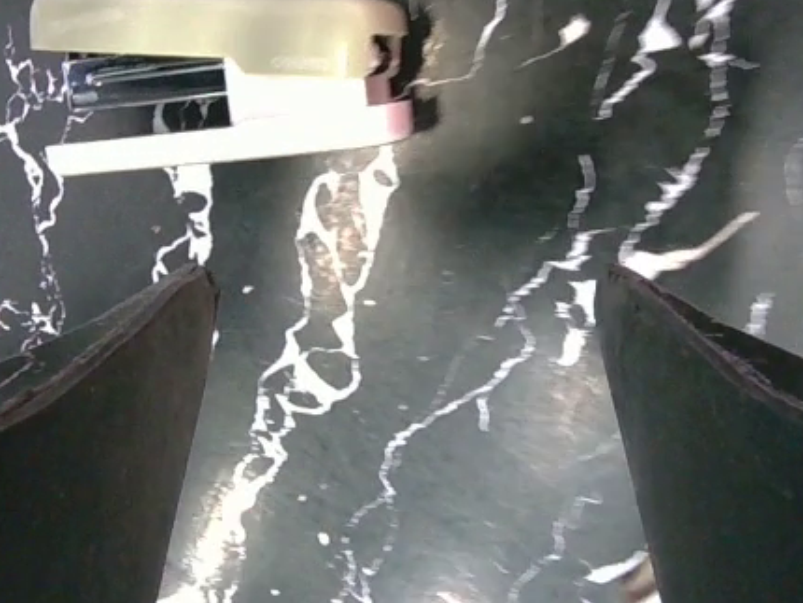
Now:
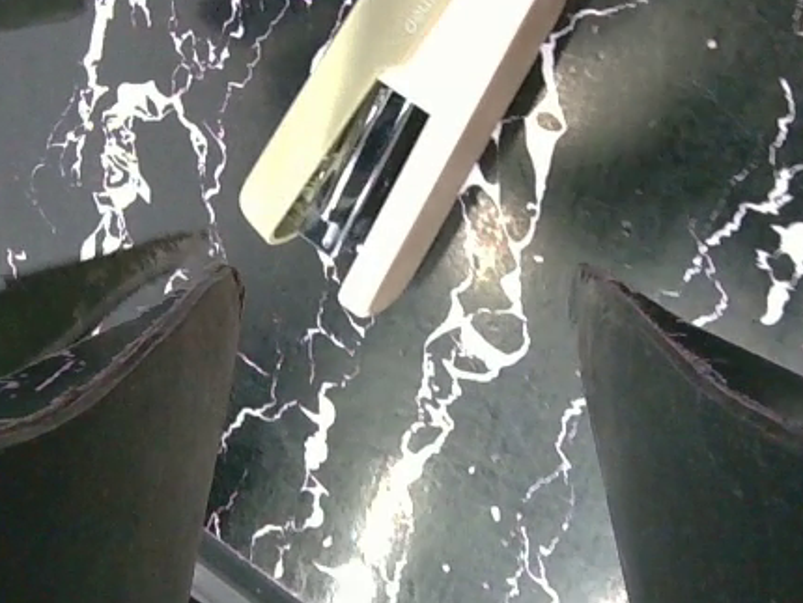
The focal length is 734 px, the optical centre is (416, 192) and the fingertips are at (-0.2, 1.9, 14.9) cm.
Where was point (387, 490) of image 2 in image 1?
[219, 519]
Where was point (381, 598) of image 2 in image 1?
out of view
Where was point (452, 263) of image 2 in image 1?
[289, 304]
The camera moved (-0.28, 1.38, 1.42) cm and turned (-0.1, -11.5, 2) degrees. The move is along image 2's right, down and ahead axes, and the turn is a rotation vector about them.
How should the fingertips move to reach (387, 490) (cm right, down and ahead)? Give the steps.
Match in image 1: (219, 519)
Lens distortion: small, but the point shifts too little to triangulate reliably
Depth by eye ~ 24.0 cm
Right of the camera = (x - centre x) * depth / focal length = (387 - 416) * 24.0 / 734 = -0.9 cm
Down from the camera = (y - centre y) * depth / focal length = (490 - 192) * 24.0 / 734 = 9.7 cm
Offset = (right, down, depth) - fingertips = (-0.9, 9.7, 24.0) - (-0.2, 1.9, 14.9) = (-0.7, 7.8, 9.1) cm
Between the fingers? no
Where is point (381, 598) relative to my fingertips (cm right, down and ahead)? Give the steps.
Match in image 1: out of view, so can't triangulate
Depth by eye ~ 25.0 cm
Right of the camera ~ -1.2 cm
Down from the camera ~ 14.0 cm
Offset = (right, down, depth) - fingertips = (-1.2, 14.0, 25.0) - (-0.2, 1.9, 14.9) = (-1.0, 12.1, 10.1) cm
Between the fingers? no
